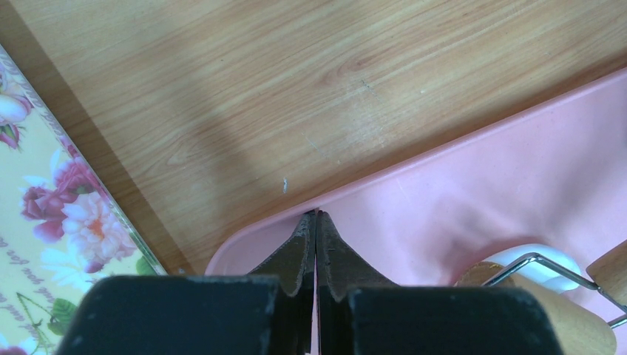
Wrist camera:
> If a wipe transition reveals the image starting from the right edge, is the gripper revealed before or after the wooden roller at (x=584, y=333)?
After.
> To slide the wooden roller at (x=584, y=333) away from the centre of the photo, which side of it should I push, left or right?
Left.
